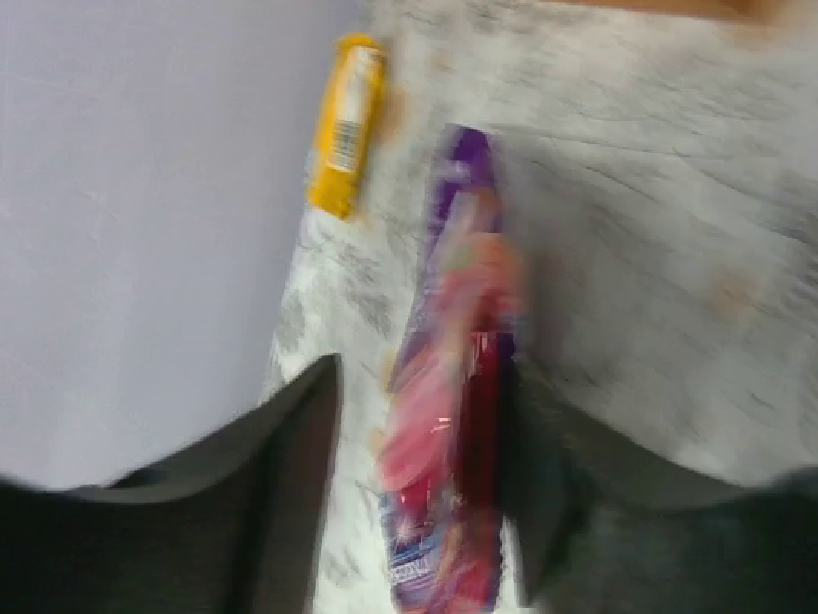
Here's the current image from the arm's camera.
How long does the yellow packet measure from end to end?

Roughly 11.2 cm

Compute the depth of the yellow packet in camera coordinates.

Roughly 37.9 cm

